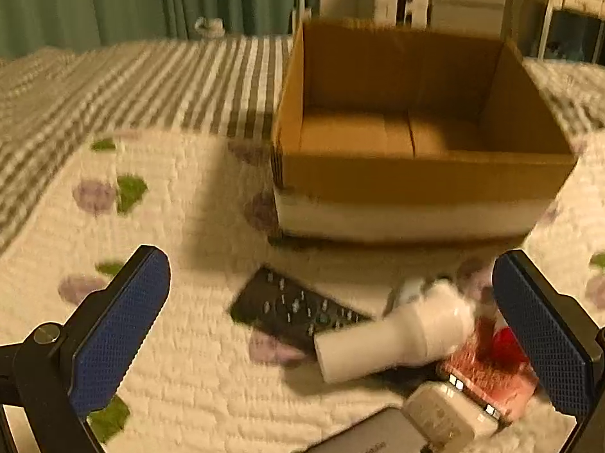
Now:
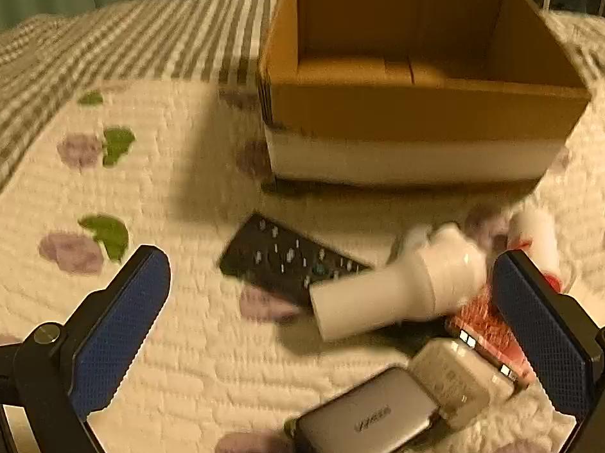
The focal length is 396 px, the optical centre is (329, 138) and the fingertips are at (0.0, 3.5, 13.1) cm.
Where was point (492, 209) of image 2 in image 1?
[483, 262]
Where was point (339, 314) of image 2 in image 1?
[340, 358]
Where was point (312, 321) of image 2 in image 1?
[315, 365]
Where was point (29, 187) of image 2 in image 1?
[46, 230]
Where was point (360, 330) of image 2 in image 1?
[359, 374]
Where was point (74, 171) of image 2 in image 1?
[89, 217]
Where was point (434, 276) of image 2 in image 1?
[427, 326]
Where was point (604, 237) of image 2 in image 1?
[587, 286]
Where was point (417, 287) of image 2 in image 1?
[411, 336]
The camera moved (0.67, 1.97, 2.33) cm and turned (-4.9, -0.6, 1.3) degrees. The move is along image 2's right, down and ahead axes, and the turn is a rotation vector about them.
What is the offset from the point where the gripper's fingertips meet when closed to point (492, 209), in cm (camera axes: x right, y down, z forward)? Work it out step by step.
Match in image 1: (483, 262)
Lens distortion: too large to triangulate
Depth by eye ≈ 29.4 cm
Right of the camera ≈ 13.1 cm
Down from the camera ≈ 5.7 cm
From the fingertips = (right, down, depth) - fingertips = (13.1, 5.7, 29.4) - (0.0, 3.5, 13.1) = (13.1, 2.2, 16.3) cm
Between the fingers? no
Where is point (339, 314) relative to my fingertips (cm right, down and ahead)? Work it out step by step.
Match in image 1: (340, 358)
Lens distortion: too large to triangulate
Depth by eye ≈ 19.4 cm
Right of the camera ≈ 0.5 cm
Down from the camera ≈ 9.2 cm
From the fingertips = (right, down, depth) - fingertips = (0.5, 9.2, 19.4) - (0.0, 3.5, 13.1) = (0.5, 5.7, 6.3) cm
Between the fingers? no
